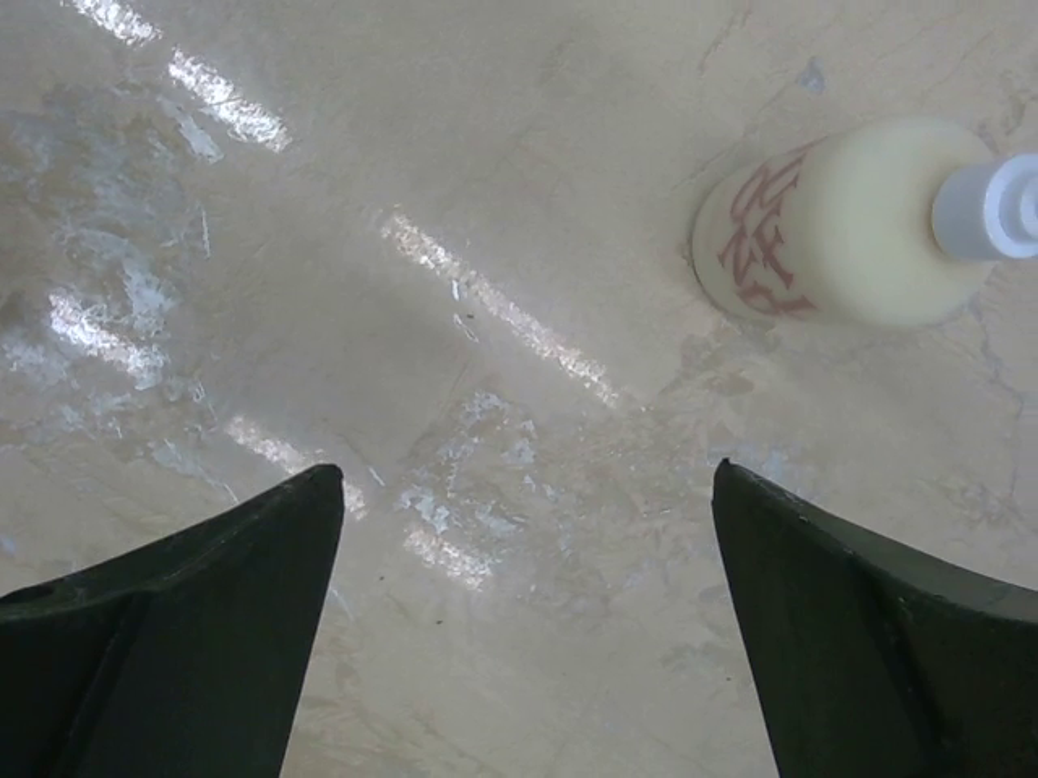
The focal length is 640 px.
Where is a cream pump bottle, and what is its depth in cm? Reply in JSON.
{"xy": [878, 226], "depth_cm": 21.3}
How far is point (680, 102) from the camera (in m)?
0.32
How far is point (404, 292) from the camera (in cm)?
30.4
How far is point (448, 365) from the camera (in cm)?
31.4
